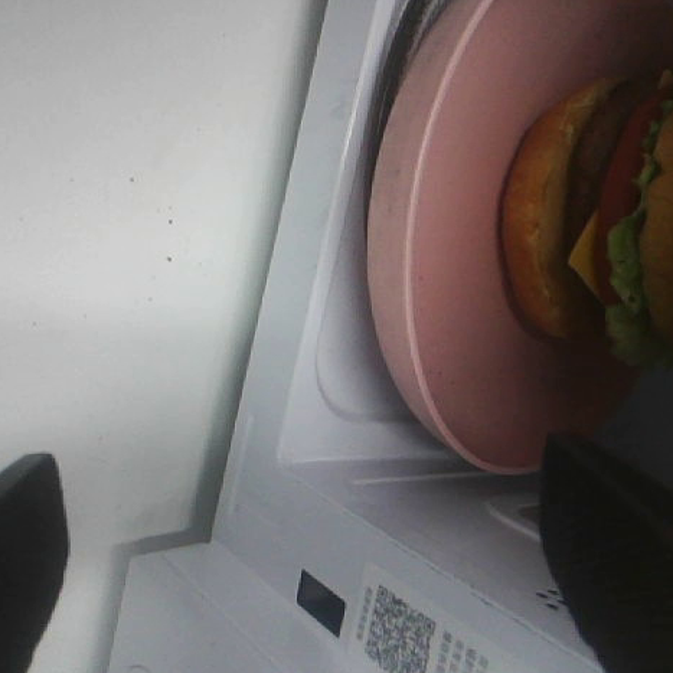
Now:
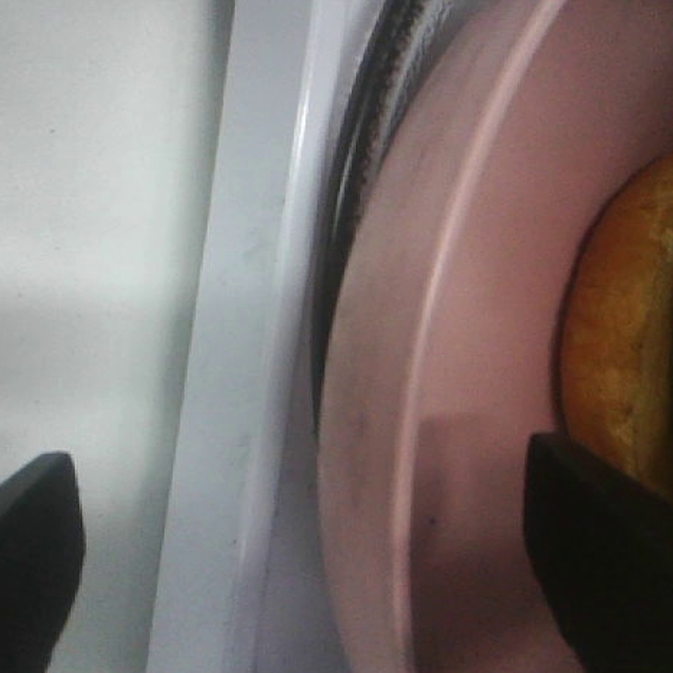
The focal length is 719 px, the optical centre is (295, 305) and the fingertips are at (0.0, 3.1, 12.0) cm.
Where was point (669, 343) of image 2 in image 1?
[563, 192]
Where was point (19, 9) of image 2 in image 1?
out of view
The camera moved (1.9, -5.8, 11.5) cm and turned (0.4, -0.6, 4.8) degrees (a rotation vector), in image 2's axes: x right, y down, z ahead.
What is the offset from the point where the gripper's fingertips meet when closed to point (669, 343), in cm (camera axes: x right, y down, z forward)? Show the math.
Same point in image 1: (563, 192)
Lens distortion: small
With the camera's turn undone = (563, 192) rotated by (-0.4, 0.6, -4.8) degrees = (561, 174)
Disparity in y = 174 - 343 = -169 px
Pixels from centre = 174 - 305 = -131 px
Depth = (focal length * move down - pixels from centre * move ahead) / disparity = (719 * (-5.8) - (-131) * 11.5) / (-169) = (-4170.2 - (-1506.5)) / (-169) = -2663.7 / (-169) = 15.8 cm
Right of the camera = (x - centre x) * depth / focal length = (669 - 295) * 15.8 / 719 = 8.2 cm
Down from the camera = (y - centre y) * depth / focal length = (343 - 305) * 15.8 / 719 = 0.8 cm
Offset = (right, down, depth) - fingertips = (8.2, 0.8, 15.8) - (0.0, 3.1, 12.0) = (8.2, -2.3, 3.8) cm
Is that point where the fingertips would close? no
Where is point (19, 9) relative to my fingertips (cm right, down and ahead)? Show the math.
Same point in image 1: out of view, so can't triangulate
Depth by eye: about 13.7 cm
Right of the camera = (x - centre x) * depth / focal length = (19 - 295) * 13.7 / 719 = -5.3 cm
Down from the camera = (y - centre y) * depth / focal length = (9 - 305) * 13.7 / 719 = -5.6 cm
Offset = (right, down, depth) - fingertips = (-5.3, -5.6, 13.7) - (0.0, 3.1, 12.0) = (-5.3, -8.7, 1.7) cm
Is that point where the fingertips would close? no
